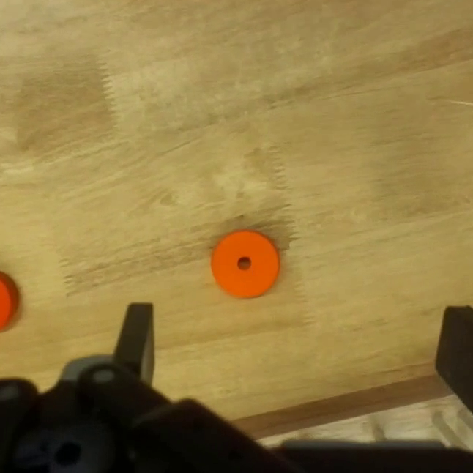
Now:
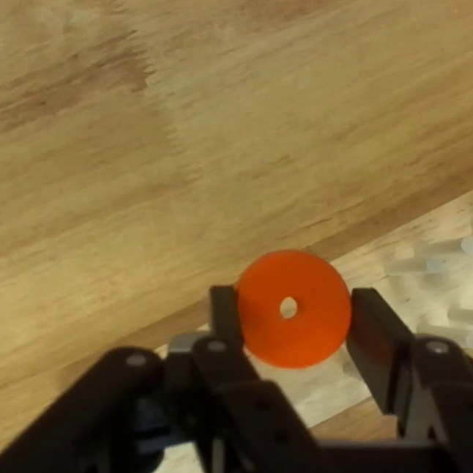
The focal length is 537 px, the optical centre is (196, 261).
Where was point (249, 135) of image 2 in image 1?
[357, 298]
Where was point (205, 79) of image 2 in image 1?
[334, 250]
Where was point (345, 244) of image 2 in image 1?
[409, 389]
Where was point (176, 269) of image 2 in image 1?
[282, 382]
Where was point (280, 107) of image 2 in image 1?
[386, 281]
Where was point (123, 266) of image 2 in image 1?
[245, 373]
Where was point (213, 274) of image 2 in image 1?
[306, 391]
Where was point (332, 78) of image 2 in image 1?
[433, 267]
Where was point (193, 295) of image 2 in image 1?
[291, 401]
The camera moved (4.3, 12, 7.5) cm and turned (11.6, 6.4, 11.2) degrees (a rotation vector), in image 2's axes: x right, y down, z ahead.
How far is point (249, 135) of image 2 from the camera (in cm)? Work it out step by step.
Match in image 1: (357, 298)
Lens distortion: small
Without the rotation = (357, 298) rotated by (-11.6, -6.4, -11.2) degrees = (312, 380)
Parallax in y = 380 - 135 = 245 px
Pixels from centre = 380 - 261 = 119 px
Depth = (focal length × move down - pixels from centre × move ahead) / parallax = (537 × 12 - 119 × 7.5) / 245 = (6444 - 892.5) / 245 = 5551.5 / 245 = 22.7 cm
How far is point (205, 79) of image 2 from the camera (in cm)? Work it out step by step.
Match in image 1: (334, 250)
Lens distortion: small
Without the rotation = (334, 250) rotated by (-11.6, -6.4, -11.2) degrees = (279, 337)
Parallax in y = 337 - 79 = 258 px
Pixels from centre = 337 - 261 = 76 px
Depth = (focal length × move down - pixels from centre × move ahead) / parallax = (537 × 12 - 76 × 7.5) / 258 = (6444 - 570) / 258 = 5874 / 258 = 22.8 cm
